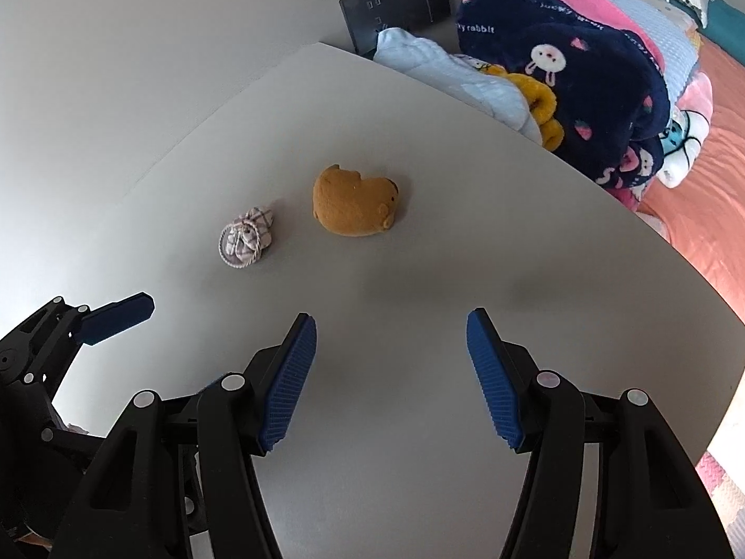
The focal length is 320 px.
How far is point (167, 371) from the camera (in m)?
0.16
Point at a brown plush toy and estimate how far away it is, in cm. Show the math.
Position in the image: (349, 205)
Opposite edges: (313, 192), (394, 215)
Size in the image = sqrt((394 - 313)^2 + (215 - 192)^2) = 84 px
Physical size: about 4.5 cm
Distance from the camera = focal length * physical size / size in the image = 320 * 4.5 / 84 = 17.1 cm
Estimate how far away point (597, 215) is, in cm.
15.5
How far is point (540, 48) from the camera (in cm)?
28.6
